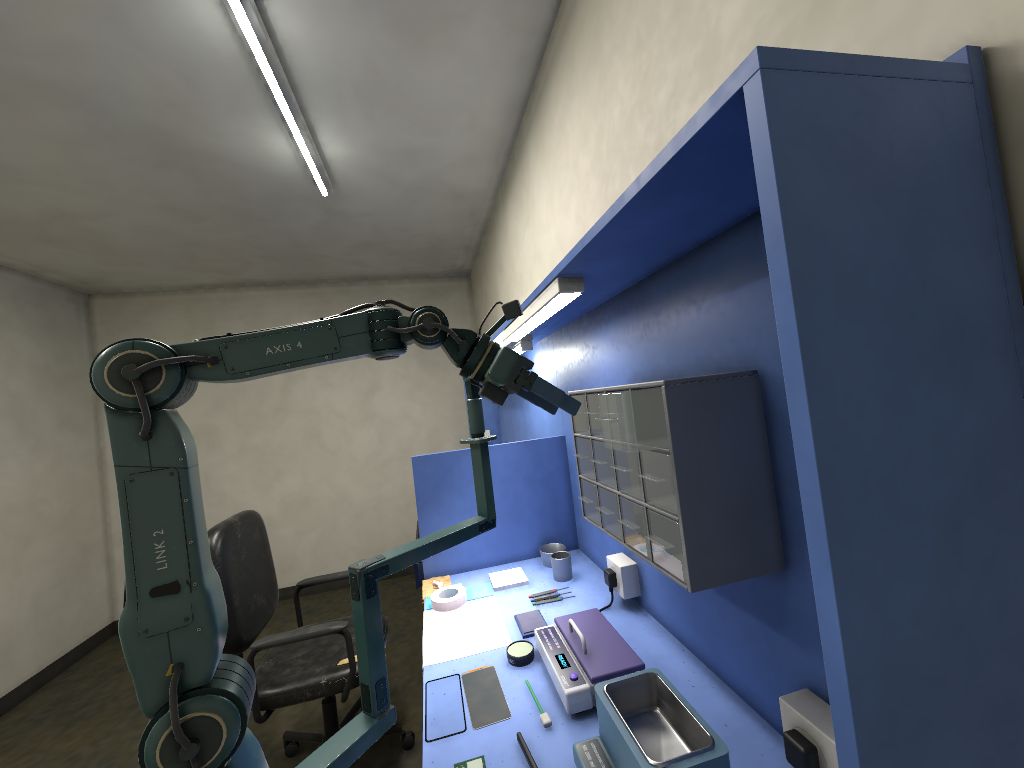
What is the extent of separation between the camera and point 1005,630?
32.2cm

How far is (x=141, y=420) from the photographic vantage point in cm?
41.3

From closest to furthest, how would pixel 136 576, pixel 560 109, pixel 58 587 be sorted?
1. pixel 136 576
2. pixel 560 109
3. pixel 58 587

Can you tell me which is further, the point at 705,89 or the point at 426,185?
the point at 426,185

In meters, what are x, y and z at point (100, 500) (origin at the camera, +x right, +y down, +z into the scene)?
(-2.986, 0.845, 2.931)

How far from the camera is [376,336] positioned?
0.522m

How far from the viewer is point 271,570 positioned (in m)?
1.711

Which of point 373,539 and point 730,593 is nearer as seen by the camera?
point 730,593

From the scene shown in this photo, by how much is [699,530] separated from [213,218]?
2.682 metres

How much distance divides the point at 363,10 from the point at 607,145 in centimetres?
81.6

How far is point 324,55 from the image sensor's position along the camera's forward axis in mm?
1272

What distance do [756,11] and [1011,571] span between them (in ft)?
2.370

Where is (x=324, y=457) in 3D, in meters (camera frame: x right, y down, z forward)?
(-1.528, 0.599, 3.290)

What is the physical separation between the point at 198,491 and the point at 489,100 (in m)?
1.647

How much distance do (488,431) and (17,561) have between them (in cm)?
280.0

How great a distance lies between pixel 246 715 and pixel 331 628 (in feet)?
3.635

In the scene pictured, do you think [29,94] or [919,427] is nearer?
[919,427]

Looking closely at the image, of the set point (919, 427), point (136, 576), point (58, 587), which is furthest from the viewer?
point (58, 587)

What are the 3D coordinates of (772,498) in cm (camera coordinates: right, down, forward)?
(38.6, 17.0, 59.9)

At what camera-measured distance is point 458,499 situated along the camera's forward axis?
1.409 m

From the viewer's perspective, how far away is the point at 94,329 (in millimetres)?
3014

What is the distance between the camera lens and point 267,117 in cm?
150.0

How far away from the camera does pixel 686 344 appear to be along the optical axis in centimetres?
76.6
